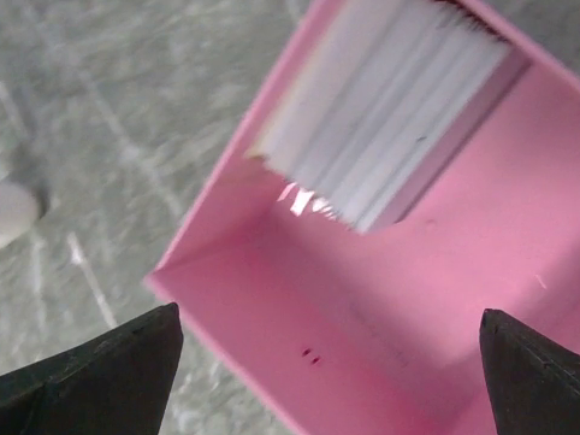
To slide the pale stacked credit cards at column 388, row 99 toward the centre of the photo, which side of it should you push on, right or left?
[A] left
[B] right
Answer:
B
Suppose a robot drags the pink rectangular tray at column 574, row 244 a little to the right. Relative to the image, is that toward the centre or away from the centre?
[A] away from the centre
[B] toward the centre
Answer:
A
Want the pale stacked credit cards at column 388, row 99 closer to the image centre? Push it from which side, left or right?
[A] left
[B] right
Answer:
B
